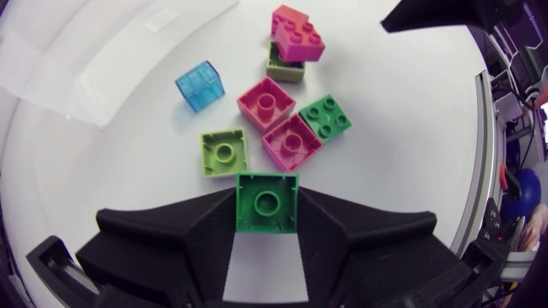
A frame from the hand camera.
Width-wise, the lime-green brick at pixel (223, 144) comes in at 3.1 centimetres.
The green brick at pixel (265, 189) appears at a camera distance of 9.7 centimetres.
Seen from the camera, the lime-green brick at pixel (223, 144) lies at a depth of 13.2 centimetres.
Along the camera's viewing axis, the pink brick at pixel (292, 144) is 13.9 centimetres out.
